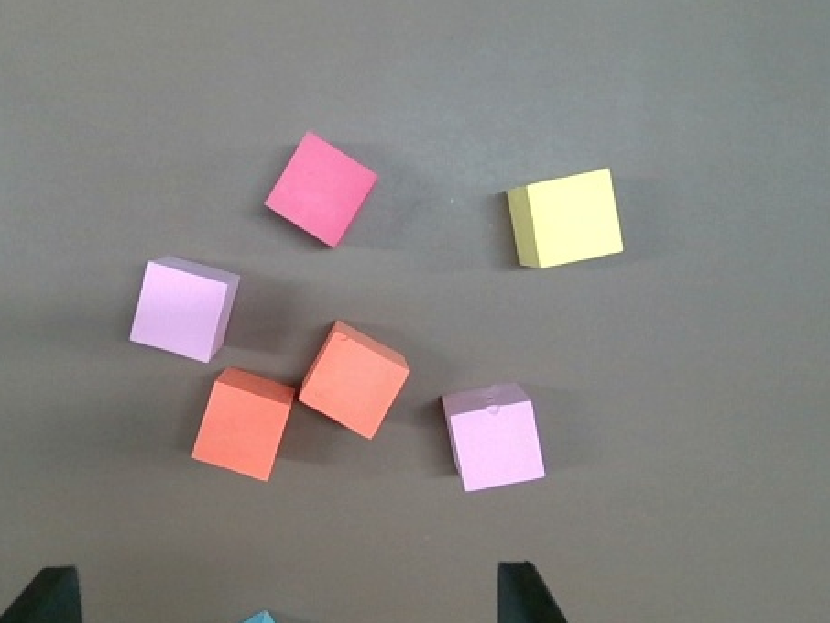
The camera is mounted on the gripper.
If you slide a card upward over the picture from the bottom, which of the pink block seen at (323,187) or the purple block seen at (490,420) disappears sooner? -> the purple block
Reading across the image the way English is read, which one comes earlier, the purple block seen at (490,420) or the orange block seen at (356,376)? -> the orange block
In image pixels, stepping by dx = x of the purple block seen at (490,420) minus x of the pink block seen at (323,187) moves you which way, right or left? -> right
